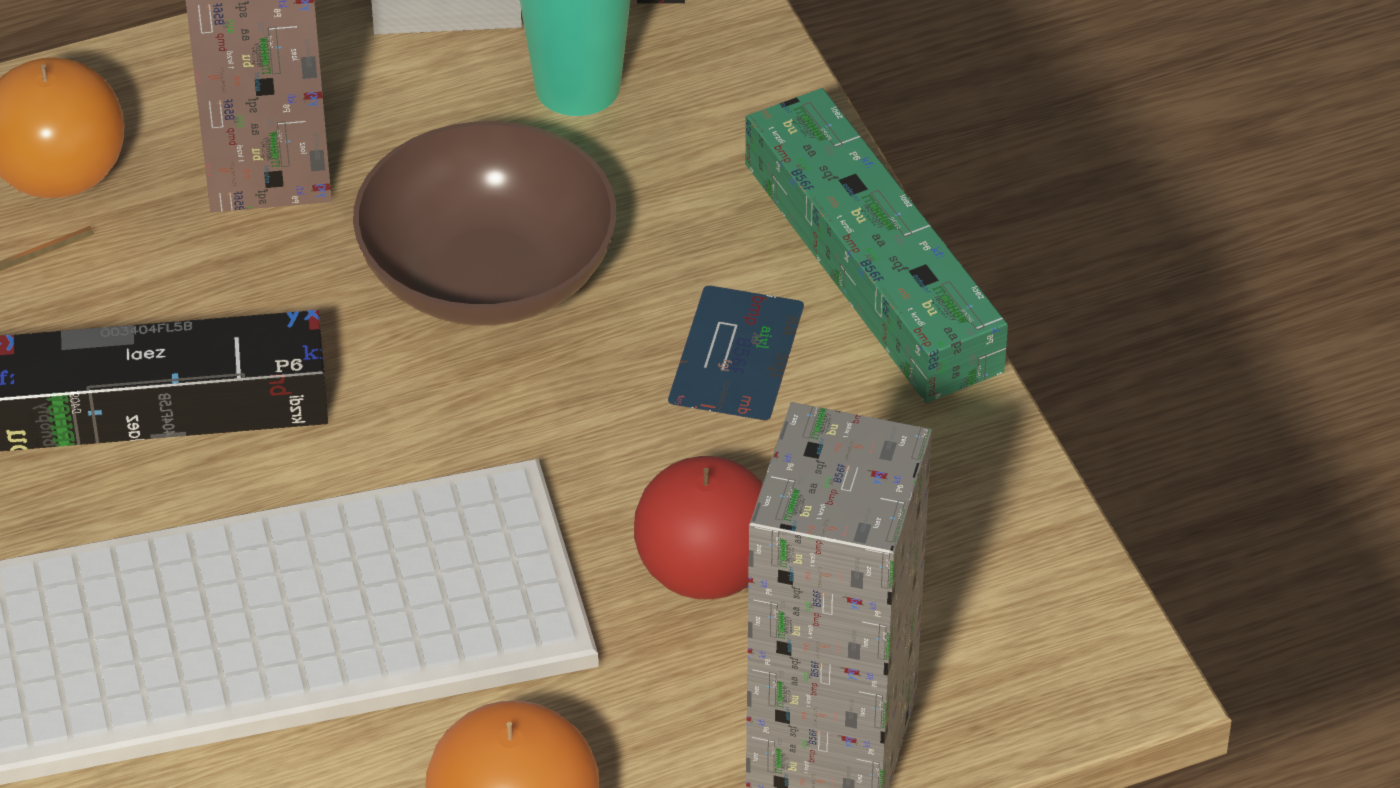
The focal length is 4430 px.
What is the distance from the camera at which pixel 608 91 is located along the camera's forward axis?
2.402 metres

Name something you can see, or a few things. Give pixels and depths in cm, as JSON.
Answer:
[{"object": "card", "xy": [736, 352], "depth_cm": 228.8}, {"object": "bowl", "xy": [485, 221], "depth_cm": 234.7}]

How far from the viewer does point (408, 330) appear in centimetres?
230.0

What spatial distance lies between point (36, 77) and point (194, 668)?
375 millimetres

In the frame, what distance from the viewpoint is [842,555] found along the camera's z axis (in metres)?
1.955

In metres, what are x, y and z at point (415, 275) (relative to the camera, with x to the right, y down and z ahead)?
(-0.149, -0.062, 2.319)

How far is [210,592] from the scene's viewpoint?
2.159 metres

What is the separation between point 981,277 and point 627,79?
863mm

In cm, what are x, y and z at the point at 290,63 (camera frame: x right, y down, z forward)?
(-21.1, -17.1, 228.5)

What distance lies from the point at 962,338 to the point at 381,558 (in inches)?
12.50

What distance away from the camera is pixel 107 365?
7.313 ft

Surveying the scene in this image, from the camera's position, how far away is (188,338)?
2242 mm

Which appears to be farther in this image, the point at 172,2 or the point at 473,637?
the point at 172,2

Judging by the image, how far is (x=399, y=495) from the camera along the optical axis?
220.1 cm

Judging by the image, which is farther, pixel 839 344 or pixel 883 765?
pixel 839 344

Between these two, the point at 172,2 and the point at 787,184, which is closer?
the point at 787,184

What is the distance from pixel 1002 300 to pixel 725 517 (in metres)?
1.127

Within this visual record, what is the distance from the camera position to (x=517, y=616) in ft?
7.050
